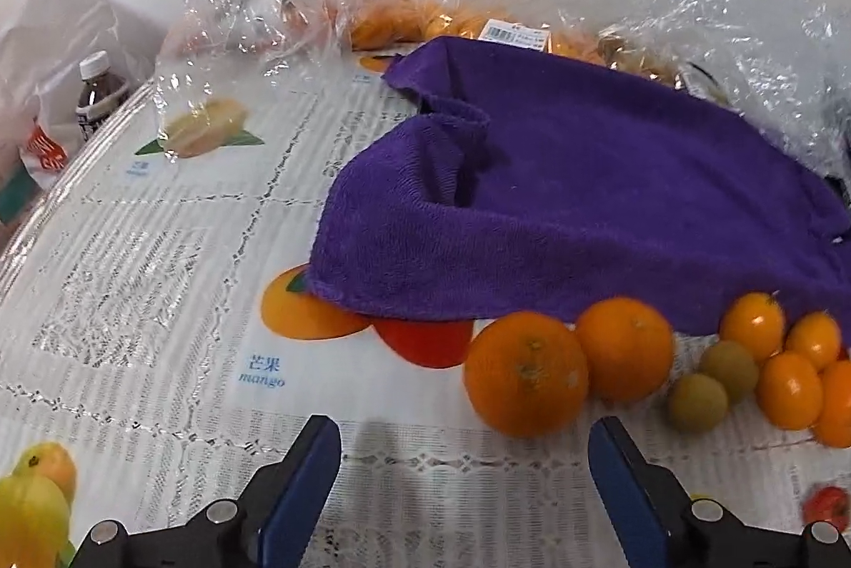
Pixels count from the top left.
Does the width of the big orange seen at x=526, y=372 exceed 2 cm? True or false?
True
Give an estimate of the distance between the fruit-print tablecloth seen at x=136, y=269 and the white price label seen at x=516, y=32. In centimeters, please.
Roughly 34.0 cm
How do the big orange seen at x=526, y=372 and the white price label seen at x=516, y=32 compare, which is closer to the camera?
The big orange
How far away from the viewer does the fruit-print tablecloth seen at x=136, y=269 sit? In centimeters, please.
Roughly 15.9 cm
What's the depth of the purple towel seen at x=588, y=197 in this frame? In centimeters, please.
Roughly 22.8 cm
